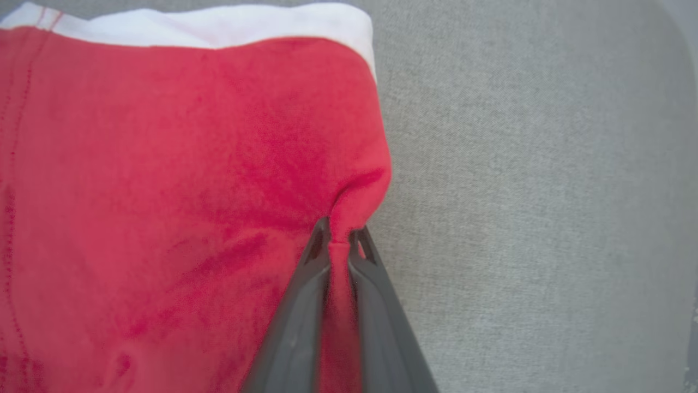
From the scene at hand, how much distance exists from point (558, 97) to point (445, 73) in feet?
0.271

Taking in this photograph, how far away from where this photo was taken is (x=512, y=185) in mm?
160

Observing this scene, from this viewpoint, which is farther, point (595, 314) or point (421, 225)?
point (595, 314)

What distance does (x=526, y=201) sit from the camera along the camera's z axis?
6.36 inches

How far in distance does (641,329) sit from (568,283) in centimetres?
8.4

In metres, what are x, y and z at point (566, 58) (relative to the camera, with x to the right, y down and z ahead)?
(0.147, -0.108, 0.176)

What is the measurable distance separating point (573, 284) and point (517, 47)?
157 millimetres

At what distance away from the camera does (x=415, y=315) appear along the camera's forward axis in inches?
5.81

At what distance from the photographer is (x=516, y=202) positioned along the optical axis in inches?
6.30

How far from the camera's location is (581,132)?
0.571 feet

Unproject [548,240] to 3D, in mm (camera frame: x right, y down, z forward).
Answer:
(123, 15, 164)

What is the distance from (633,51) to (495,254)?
214mm

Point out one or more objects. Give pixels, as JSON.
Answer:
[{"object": "folded red garment", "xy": [164, 164]}]

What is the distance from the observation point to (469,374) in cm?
15.5

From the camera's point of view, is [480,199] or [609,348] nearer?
[480,199]

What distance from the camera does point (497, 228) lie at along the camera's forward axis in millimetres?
157

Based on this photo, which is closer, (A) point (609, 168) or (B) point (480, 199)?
(B) point (480, 199)

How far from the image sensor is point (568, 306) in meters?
0.168
